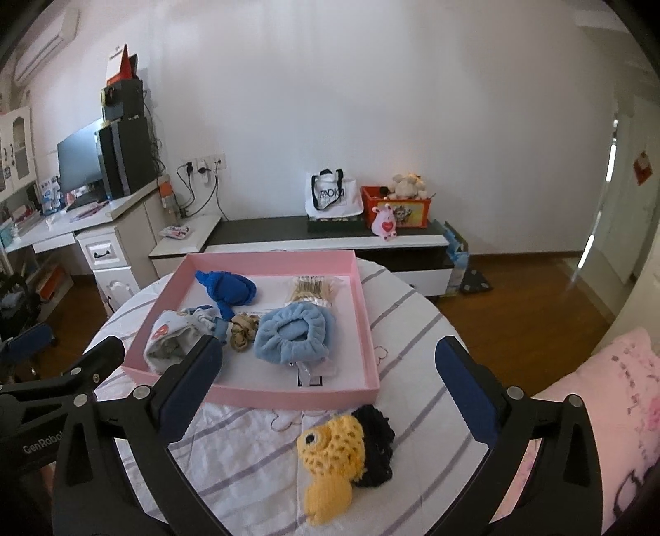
Q1. Pixel [478, 117] — depth (m)? Round it.
A1. 1.23

Q2. Find the depth of the low bench near [330, 239]. Use m. Round it.
A2. 1.32

Q3. depth check: the yellow knitted fish near [330, 454] vs the tan scrunchie near [243, 330], which is farther
A3. tan scrunchie

Q4. Which has the lower depth value, the light blue fluffy cap near [291, 334] or the tote bag near [330, 194]?
A4. light blue fluffy cap

Q5. The white printed cloth near [173, 338] or pixel [359, 289], farther from camera?
A5. pixel [359, 289]

Q6. Quick one: depth of the pink tray near [289, 395] (m)? Round it.
A6. 0.23

Q7. How far does the red toy box near [396, 206] lie from the point of view of this shot (m)? Round it.
A7. 1.35

